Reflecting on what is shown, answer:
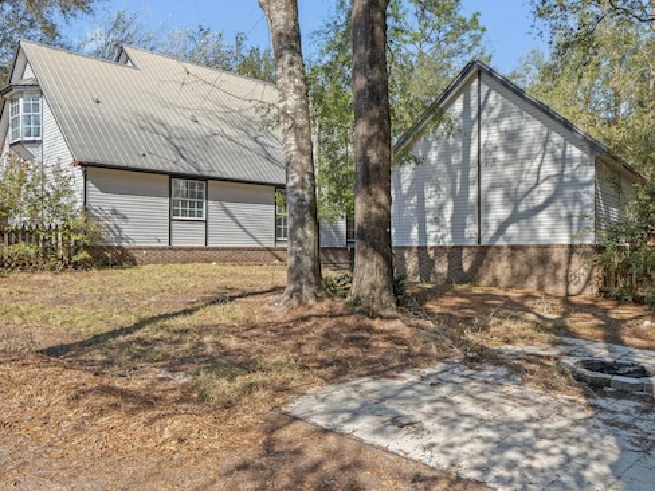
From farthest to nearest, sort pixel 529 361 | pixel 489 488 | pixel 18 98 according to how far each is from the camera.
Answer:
pixel 18 98 > pixel 529 361 > pixel 489 488

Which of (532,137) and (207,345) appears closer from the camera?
(207,345)

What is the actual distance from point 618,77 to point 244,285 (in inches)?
660

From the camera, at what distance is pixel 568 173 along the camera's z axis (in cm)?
1258

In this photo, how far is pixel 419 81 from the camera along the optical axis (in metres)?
26.5

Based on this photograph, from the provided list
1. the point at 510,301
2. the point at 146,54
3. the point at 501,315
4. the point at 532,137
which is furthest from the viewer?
the point at 146,54

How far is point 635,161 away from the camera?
627 inches

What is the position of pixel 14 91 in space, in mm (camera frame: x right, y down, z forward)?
(-10560, -5196, 17438)

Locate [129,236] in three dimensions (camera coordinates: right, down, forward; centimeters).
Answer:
(-645, -30, 1693)

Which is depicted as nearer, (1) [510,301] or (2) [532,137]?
(1) [510,301]

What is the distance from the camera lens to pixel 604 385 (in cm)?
478

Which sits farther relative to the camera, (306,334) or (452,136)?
(452,136)

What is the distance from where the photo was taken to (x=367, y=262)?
7.15m

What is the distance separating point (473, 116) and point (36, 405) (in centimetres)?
1290

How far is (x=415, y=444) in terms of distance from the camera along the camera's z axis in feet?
11.1

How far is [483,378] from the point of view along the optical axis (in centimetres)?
497

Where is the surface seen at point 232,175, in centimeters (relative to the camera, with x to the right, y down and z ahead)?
(-356, -268, 1944)

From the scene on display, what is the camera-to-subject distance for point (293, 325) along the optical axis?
687 centimetres

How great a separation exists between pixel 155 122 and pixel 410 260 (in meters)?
10.7

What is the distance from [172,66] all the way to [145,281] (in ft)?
44.6

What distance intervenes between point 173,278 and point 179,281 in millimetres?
763

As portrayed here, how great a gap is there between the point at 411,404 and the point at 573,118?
24.2m

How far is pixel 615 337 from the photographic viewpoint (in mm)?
7394
